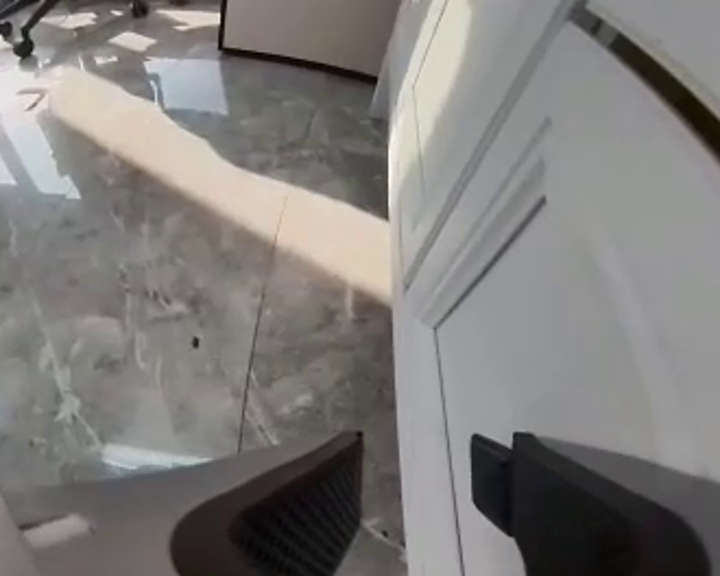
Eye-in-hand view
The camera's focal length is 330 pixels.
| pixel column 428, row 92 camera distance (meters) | 0.239 |
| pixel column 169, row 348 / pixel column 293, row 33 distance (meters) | 0.819 |
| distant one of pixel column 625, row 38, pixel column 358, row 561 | pixel column 358, row 561 |
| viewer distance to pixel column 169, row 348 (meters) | 0.433 |
